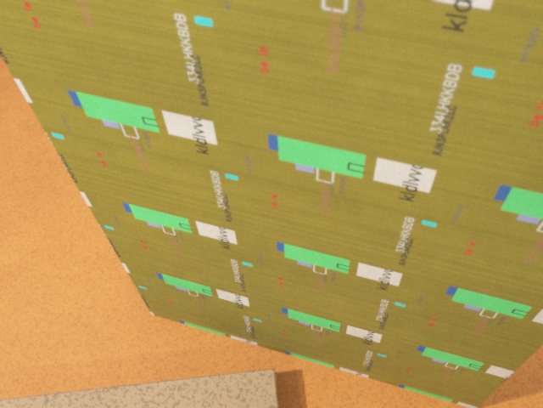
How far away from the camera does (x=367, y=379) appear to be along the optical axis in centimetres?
34.8

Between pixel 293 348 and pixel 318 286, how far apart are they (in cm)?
9.7

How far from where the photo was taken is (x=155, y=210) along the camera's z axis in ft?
0.810

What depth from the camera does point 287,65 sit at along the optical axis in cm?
15.2

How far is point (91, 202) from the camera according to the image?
0.260 m

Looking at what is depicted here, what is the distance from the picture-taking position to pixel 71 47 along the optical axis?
0.568ft

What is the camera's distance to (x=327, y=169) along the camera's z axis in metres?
0.185

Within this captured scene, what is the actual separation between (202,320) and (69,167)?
0.148m

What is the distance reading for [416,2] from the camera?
0.410 ft

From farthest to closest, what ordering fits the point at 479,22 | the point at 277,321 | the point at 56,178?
1. the point at 56,178
2. the point at 277,321
3. the point at 479,22

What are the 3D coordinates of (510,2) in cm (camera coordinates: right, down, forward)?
(4.8, -4.0, 11.8)

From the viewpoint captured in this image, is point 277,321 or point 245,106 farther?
point 277,321

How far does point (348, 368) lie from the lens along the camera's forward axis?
34.4cm

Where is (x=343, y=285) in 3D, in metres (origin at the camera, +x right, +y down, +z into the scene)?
(0.030, 0.034, 0.252)

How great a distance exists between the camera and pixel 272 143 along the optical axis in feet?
0.598

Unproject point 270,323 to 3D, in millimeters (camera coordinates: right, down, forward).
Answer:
(-1, 64, 320)

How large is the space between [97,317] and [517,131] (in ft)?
0.985

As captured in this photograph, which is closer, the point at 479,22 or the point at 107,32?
the point at 479,22

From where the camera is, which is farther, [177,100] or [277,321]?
[277,321]

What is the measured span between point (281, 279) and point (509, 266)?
0.102m

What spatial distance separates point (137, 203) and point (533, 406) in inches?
9.86

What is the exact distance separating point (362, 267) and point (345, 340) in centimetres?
8.7

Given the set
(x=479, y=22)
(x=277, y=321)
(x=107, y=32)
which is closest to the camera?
(x=479, y=22)
